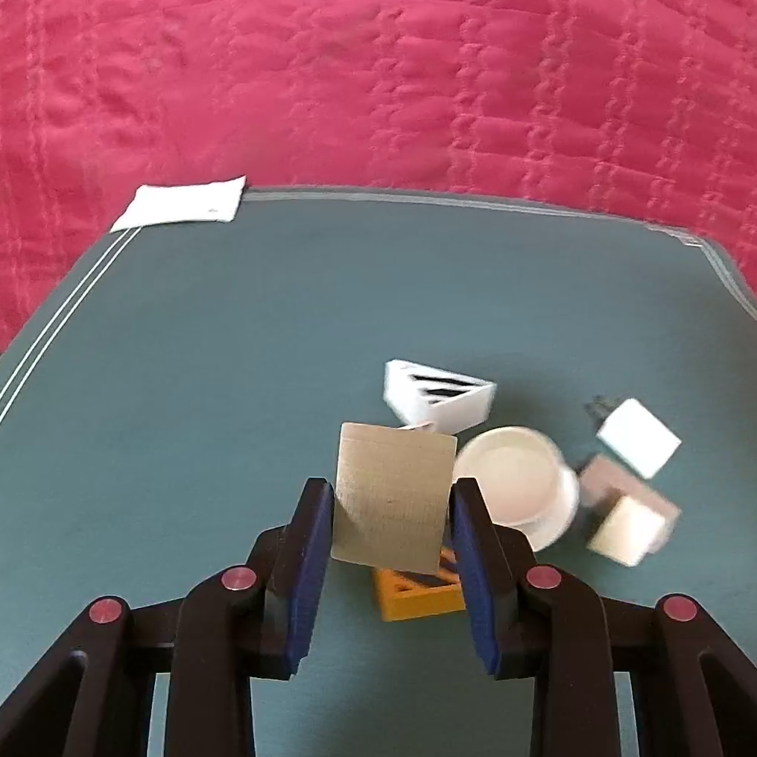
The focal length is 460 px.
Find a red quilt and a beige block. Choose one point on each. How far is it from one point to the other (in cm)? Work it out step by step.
Red quilt: pixel (651, 33), depth ≈ 40.2 cm
Beige block: pixel (394, 474), depth ≈ 11.3 cm
Offset in the image plane ≈ 56.2 cm
Depth offset = 40.2 - 11.3 = 28.9 cm
Distance = √(offset in the image plane² + depth offset²) = √(56.2² + 28.9²) = 63.2 cm
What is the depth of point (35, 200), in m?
0.502
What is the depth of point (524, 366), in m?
0.305
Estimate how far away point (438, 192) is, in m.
0.545
